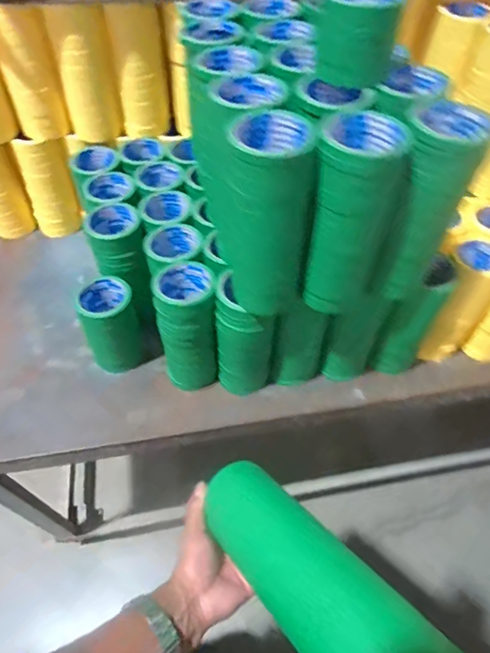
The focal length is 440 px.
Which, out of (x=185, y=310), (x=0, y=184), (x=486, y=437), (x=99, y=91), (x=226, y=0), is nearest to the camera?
(x=185, y=310)

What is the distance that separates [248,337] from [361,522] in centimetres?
100.0

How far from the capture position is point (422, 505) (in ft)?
4.582

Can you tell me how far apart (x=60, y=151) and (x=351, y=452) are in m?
1.207

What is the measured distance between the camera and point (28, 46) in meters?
0.758

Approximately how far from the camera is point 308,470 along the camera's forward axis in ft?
4.691

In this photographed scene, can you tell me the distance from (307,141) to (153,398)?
554 millimetres

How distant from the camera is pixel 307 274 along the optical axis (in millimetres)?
588

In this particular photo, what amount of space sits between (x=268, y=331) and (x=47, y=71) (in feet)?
2.037

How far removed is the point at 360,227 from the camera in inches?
20.93

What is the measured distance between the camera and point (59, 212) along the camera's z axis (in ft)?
3.363

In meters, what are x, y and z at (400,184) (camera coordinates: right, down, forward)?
(0.173, -0.158, 0.489)

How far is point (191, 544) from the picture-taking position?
0.491 meters

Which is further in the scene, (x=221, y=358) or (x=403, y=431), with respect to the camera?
(x=403, y=431)

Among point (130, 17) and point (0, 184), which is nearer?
point (130, 17)

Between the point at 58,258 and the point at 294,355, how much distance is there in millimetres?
613

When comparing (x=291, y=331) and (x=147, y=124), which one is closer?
(x=291, y=331)

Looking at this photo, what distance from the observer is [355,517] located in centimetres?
141.3

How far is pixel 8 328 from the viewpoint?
947 mm

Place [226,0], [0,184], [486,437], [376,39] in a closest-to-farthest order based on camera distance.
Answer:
[376,39] → [226,0] → [0,184] → [486,437]

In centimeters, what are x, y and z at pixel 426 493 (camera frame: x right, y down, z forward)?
(57.9, 53.3, 140.9)

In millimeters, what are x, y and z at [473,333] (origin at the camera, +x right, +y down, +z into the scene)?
(428, 13, 826)

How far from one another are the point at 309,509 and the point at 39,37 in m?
1.395
